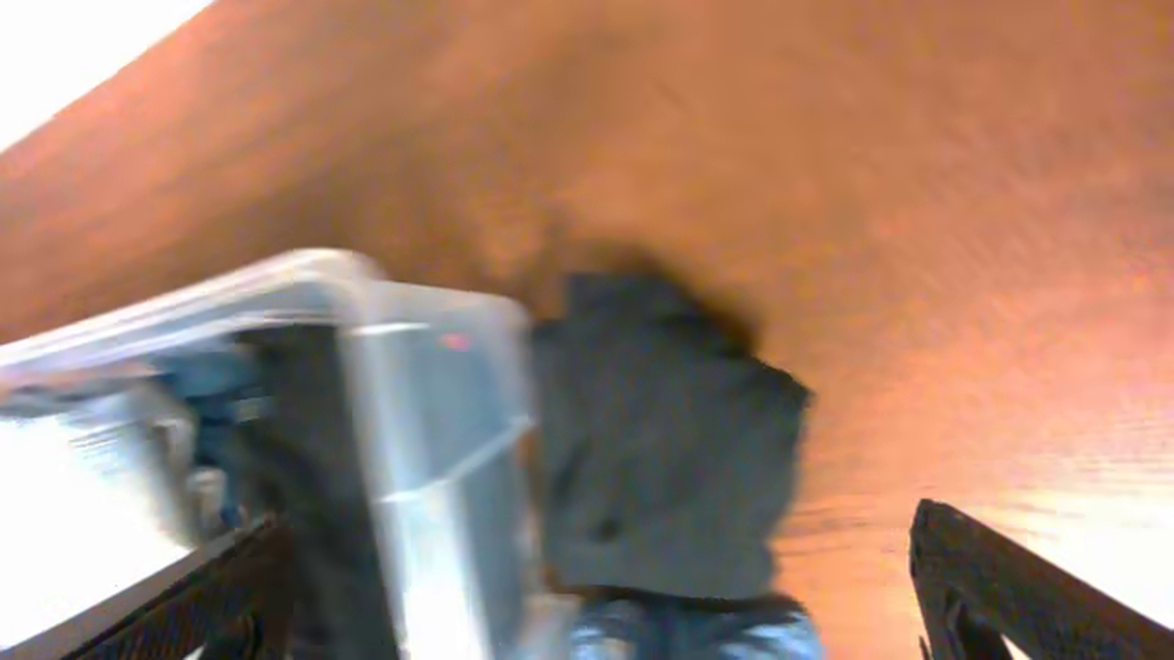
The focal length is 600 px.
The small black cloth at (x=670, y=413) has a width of 11.4cm.
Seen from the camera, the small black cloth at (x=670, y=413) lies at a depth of 24.0cm.
